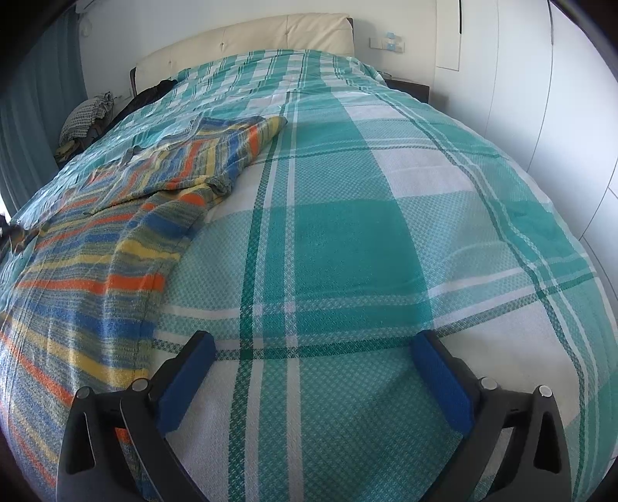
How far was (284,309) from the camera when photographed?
0.111 meters

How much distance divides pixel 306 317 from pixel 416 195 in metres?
0.115

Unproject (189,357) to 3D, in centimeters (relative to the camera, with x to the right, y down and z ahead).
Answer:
(-4.8, 3.6, 7.8)

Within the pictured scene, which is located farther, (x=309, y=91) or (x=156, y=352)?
(x=309, y=91)

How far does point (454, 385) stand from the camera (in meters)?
0.061

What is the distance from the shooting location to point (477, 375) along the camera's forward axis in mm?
79

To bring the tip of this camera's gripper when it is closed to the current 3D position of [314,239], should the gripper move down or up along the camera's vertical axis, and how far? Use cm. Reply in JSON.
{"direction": "up", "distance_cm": 5.1}

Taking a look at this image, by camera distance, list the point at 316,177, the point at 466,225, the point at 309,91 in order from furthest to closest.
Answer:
the point at 309,91
the point at 316,177
the point at 466,225

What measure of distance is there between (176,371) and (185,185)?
0.526ft

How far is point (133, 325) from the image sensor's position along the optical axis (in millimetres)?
97

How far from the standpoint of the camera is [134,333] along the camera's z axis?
0.311ft

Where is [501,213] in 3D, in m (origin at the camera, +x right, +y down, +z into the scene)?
(0.145, -0.039, 0.135)

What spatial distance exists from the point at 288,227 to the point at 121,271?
0.112 metres

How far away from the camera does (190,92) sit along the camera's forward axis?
941 mm

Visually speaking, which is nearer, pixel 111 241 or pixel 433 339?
pixel 433 339

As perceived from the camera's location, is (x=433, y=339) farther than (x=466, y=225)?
No

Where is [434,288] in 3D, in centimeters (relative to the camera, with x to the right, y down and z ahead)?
(6.2, 1.2, 10.8)

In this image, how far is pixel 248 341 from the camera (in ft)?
0.336

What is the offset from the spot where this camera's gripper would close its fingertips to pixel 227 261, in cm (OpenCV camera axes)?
(-5.0, -3.8, 0.1)

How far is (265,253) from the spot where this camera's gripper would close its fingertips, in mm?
51

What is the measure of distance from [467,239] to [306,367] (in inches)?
4.61

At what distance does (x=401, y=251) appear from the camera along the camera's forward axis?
126 millimetres

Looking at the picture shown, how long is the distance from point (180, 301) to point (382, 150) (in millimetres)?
202

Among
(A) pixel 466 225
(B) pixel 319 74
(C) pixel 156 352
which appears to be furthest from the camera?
(B) pixel 319 74

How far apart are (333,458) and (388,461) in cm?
2.1

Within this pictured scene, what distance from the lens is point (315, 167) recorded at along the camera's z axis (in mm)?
187

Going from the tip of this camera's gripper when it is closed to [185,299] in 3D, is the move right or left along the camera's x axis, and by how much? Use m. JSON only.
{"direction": "left", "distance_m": 0.069}
